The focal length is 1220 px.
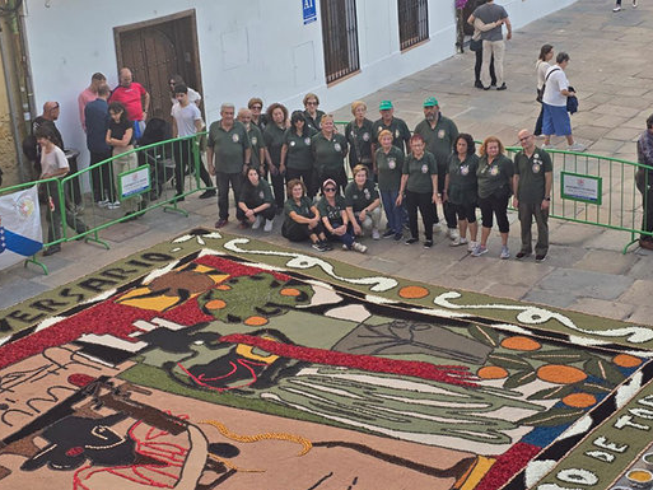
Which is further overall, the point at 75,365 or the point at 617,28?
the point at 617,28

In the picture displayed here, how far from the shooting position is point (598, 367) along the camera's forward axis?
35.8 feet

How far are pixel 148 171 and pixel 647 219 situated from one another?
592cm

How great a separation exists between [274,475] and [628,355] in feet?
11.7

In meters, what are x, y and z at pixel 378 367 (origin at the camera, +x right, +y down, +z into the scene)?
(0.48, 1.12, 11.22)

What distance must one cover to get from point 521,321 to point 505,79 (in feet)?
33.1

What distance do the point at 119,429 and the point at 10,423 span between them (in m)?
0.99

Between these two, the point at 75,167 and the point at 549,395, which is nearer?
the point at 549,395

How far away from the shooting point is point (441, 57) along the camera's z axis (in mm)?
22768

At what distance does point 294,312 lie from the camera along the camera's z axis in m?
12.5

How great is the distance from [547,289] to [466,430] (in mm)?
2978

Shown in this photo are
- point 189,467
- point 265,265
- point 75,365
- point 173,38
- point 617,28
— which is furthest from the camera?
point 617,28

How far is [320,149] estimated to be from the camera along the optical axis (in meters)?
14.5

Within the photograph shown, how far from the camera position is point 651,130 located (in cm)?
1319

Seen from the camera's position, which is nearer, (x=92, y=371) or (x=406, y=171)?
(x=92, y=371)

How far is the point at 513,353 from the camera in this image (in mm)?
11287

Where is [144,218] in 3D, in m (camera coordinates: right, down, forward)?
(-2.29, -0.34, 15.40)

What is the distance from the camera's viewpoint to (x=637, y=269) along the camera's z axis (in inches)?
509

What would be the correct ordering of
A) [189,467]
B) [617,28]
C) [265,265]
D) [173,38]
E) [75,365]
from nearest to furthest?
[189,467] → [75,365] → [265,265] → [173,38] → [617,28]

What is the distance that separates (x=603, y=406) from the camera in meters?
10.2

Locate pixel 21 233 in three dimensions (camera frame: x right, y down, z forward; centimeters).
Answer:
(-337, -13, 1355)

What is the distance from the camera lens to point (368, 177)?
560 inches

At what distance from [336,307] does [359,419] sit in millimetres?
2374
